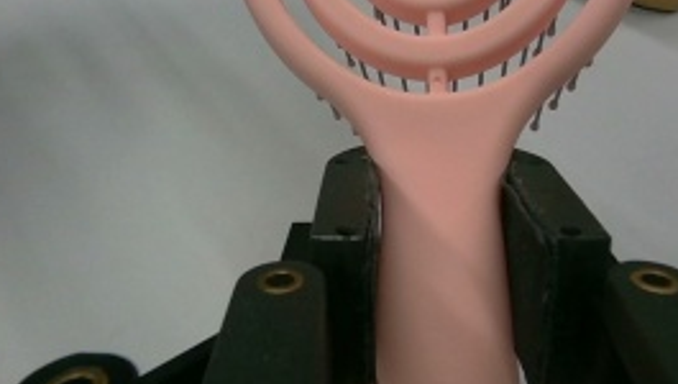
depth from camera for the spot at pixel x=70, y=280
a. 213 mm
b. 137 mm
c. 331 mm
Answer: a. 213 mm
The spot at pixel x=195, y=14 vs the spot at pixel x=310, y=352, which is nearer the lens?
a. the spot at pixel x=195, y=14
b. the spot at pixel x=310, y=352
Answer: b. the spot at pixel x=310, y=352
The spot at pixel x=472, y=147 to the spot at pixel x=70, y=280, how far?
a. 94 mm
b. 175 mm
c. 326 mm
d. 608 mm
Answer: b. 175 mm
